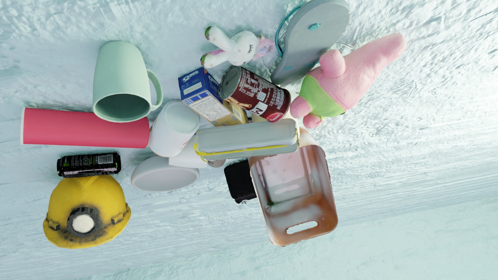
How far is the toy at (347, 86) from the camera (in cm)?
65.7
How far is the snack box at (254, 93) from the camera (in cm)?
66.5
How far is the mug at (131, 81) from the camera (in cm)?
55.8
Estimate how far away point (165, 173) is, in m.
0.914
